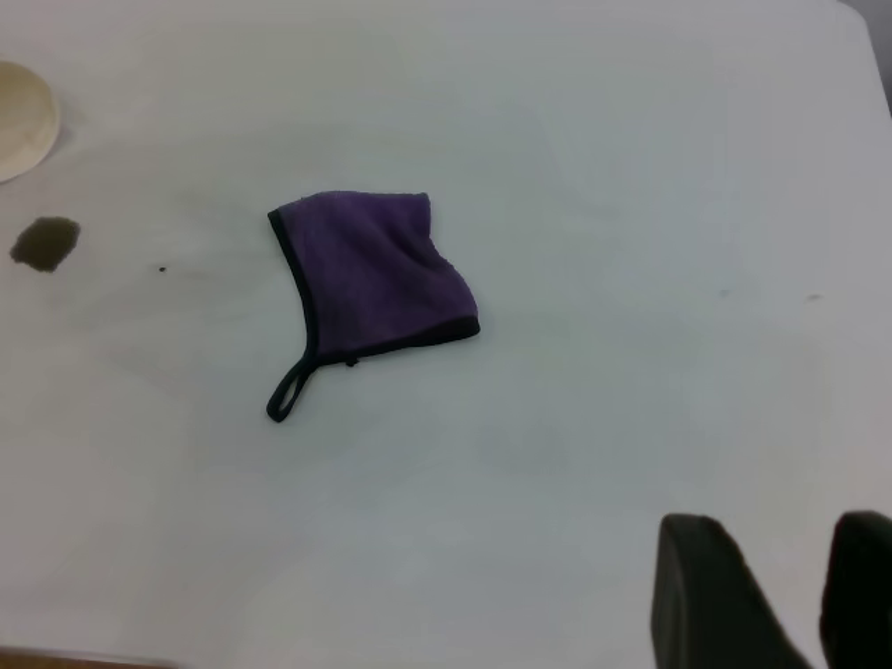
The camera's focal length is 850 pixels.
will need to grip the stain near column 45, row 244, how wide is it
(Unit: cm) 4.1 cm
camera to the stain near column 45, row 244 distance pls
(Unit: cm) 57.3 cm
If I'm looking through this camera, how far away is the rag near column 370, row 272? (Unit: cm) 55.9 cm
